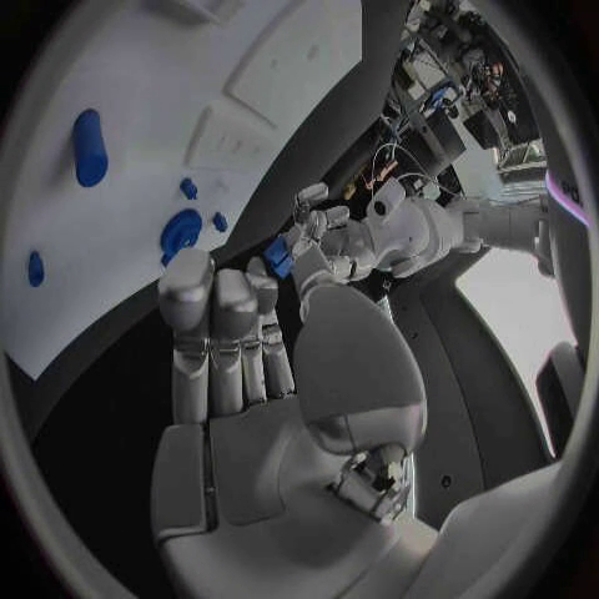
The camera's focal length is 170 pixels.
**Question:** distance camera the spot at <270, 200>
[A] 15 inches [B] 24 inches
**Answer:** A

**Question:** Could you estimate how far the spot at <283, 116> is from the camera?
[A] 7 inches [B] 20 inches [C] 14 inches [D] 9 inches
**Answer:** A

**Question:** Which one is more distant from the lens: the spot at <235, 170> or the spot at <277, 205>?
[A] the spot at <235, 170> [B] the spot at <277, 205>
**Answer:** B

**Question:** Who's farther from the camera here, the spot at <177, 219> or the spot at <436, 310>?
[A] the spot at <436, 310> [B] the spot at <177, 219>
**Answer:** A

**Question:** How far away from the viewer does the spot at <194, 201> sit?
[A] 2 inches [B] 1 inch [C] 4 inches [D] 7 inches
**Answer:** D

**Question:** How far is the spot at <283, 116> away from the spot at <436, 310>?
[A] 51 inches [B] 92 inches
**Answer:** B

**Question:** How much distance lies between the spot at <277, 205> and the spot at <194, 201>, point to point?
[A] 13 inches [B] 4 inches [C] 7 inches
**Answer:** A

